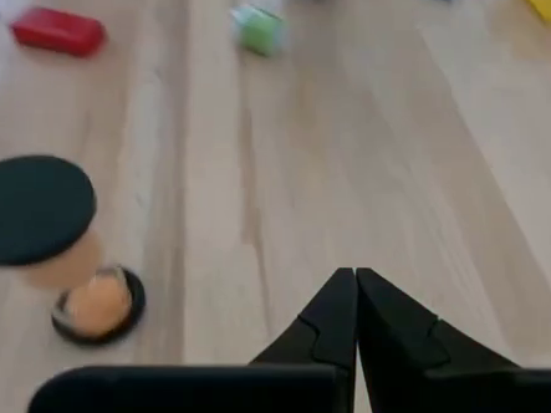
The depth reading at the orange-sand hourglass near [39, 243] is 14.2 cm.
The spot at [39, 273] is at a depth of 15.9 cm.
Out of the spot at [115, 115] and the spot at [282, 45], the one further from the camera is the spot at [282, 45].
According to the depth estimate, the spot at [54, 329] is 22.2 cm from the camera.
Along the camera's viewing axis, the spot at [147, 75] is 34.5 cm out.
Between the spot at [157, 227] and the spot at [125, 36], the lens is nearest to the spot at [157, 227].
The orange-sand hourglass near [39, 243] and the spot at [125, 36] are 28.8 cm apart.
